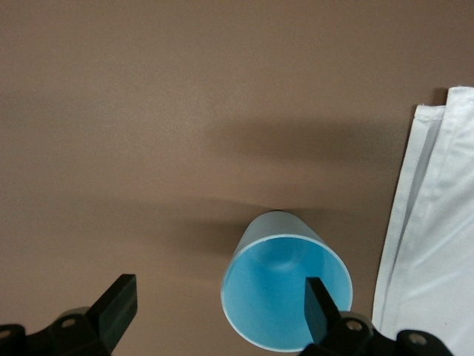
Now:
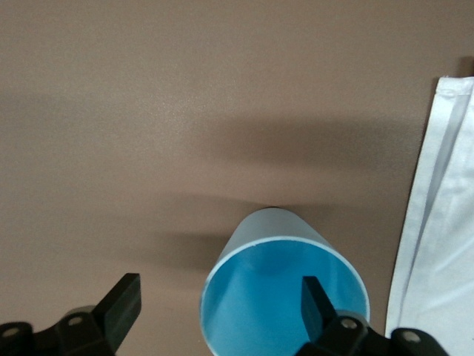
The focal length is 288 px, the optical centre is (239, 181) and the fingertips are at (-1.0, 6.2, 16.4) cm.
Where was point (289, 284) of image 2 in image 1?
[290, 275]
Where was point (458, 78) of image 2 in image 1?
[432, 106]
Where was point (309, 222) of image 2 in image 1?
[308, 223]
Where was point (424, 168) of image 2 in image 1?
[404, 179]
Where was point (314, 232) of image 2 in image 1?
[312, 232]
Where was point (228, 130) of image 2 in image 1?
[235, 130]
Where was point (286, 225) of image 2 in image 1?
[290, 226]
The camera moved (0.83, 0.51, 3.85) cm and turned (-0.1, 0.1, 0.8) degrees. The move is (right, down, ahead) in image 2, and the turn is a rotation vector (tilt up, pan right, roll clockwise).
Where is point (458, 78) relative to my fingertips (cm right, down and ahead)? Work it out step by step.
Match in image 1: (432, 106)
Lens distortion: small
Corrected for the turn = (432, 106) rotated by (0.1, -0.1, -0.8) degrees = (430, 103)
Parallax in x = 430 - 458 = -28 px
Pixels from centre = 430 - 239 = 191 px
Depth = (focal length × move right - pixels from centre × move ahead) / parallax = (288 × 0.83 - 191 × 3.85) / (-28) = (239.04 - 735.35) / (-28) = -496.31 / (-28) = 17.7 cm
Right of the camera ≈ 13.7 cm
Down from the camera ≈ -6.4 cm
From the fingertips = (right, down, depth) - fingertips = (13.7, -6.4, 17.7) - (-1.0, 6.2, 16.4) = (14.7, -12.6, 1.3) cm
If I closed now, would that point be between the fingertips? no
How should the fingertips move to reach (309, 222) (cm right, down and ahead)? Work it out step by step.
Match in image 1: (308, 223)
Lens distortion: small
Corrected for the turn = (308, 223) rotated by (0.1, -0.1, -0.8) degrees = (308, 222)
Parallax in x = 308 - 309 = -1 px, too small to triangulate
Depth by eye ≈ 20.6 cm
Right of the camera = (x - centre x) × depth / focal length = (309 - 239) × 20.6 / 288 = 5.0 cm
Down from the camera = (y - centre y) × depth / focal length = (222 - 181) × 20.6 / 288 = 2.9 cm
From the fingertips = (right, down, depth) - fingertips = (5.0, 2.9, 20.6) - (-1.0, 6.2, 16.4) = (6.0, -3.3, 4.2) cm
If I closed now, would that point be between the fingertips? no
